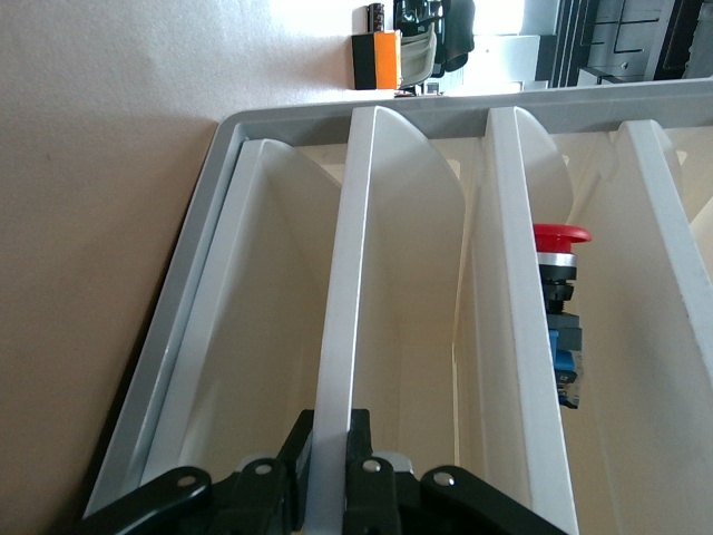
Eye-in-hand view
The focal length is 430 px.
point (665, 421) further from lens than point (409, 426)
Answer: no
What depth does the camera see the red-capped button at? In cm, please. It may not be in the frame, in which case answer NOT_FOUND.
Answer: approximately 18.8cm
